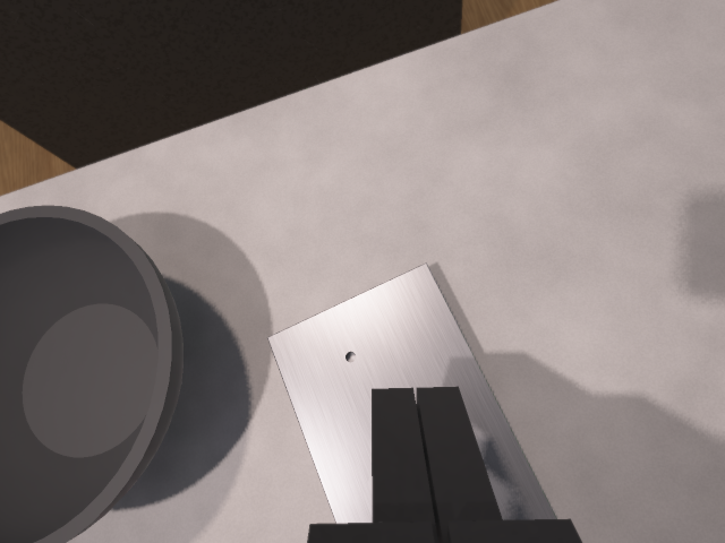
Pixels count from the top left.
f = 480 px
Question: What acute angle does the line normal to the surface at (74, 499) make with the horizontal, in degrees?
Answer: approx. 35°

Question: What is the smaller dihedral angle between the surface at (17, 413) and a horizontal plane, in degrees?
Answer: approx. 45°

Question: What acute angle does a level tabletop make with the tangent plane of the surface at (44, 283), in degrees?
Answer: approx. 52°

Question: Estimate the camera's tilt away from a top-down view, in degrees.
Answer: approx. 18°

